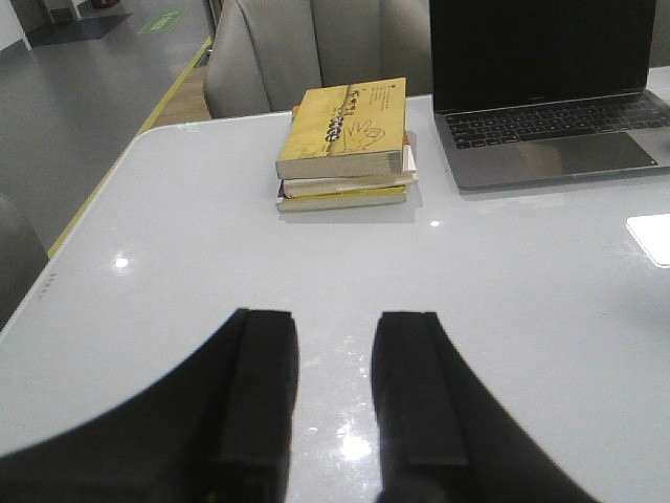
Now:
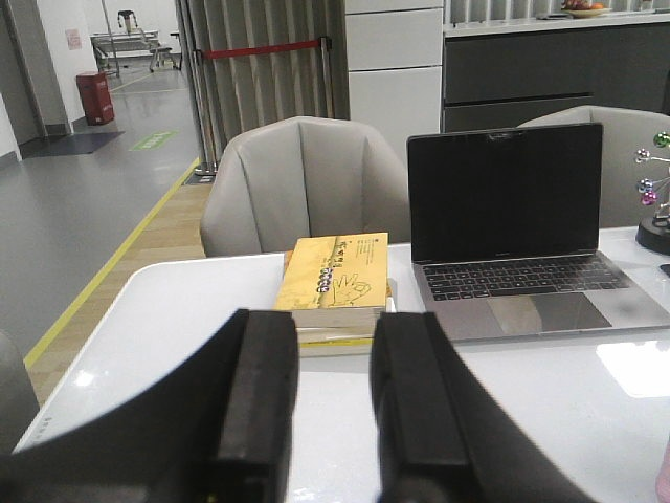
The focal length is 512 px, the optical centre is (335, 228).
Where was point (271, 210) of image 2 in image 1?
[280, 70]
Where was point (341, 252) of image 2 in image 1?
[354, 100]
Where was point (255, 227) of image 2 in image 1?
[263, 87]
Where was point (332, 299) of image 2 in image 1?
[342, 146]
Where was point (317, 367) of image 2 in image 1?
[328, 220]
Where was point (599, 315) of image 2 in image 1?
[643, 154]
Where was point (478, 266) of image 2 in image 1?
[508, 112]
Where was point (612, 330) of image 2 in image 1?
[657, 169]
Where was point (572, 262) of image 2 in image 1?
[615, 102]
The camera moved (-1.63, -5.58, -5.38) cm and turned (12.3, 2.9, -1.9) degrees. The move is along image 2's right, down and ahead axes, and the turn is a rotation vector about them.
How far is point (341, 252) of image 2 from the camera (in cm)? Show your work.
Match in image 1: (354, 100)
Lens distortion: small
With the camera's turn undone = (354, 100) rotated by (-12.3, -2.9, 1.9) degrees = (330, 213)
Shift in y = 213 - 252 = -39 px
Pixels from centre = 213 - 228 = -15 px
Depth = (focal length * move down - pixels from centre * move ahead) / shift = (512 * (-5.58) - (-15) * (-5.38)) / (-39) = (-2856.96 - 80.7) / (-39) = -2937.66 / (-39) = 75.3 cm
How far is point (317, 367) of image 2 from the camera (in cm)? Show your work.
Match in image 1: (328, 220)
Lens distortion: small
With the camera's turn undone = (328, 220) rotated by (-12.3, -2.9, 1.9) degrees = (300, 331)
Shift in y = 331 - 367 = -36 px
Pixels from centre = 331 - 228 = 103 px
Depth = (focal length * move down - pixels from centre * move ahead) / shift = (512 * (-5.58) - 103 * (-5.38)) / (-36) = (-2856.96 - (-554.14)) / (-36) = -2302.82 / (-36) = 64.0 cm
